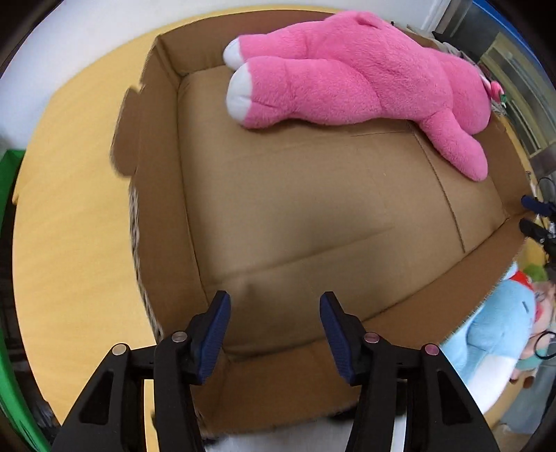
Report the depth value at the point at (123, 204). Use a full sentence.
In this image, the depth of the point at (123, 204) is roughly 0.177 m.
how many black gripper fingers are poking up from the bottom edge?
there are two black gripper fingers.
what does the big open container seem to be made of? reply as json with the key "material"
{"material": "cardboard"}
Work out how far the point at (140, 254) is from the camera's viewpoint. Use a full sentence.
The camera sees the point at (140, 254) at a depth of 0.092 m.
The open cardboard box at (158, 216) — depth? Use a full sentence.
The open cardboard box at (158, 216) sits 0.121 m from the camera.
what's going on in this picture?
a black gripper is held over an open cardboard box with a pink stuffed toy lying at its far end, with a light wooden surface on the left and more plush toys on the right.
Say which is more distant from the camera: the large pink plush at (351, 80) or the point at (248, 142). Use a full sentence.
Comparing the point at (248, 142) and the large pink plush at (351, 80), the more distant object is the point at (248, 142).
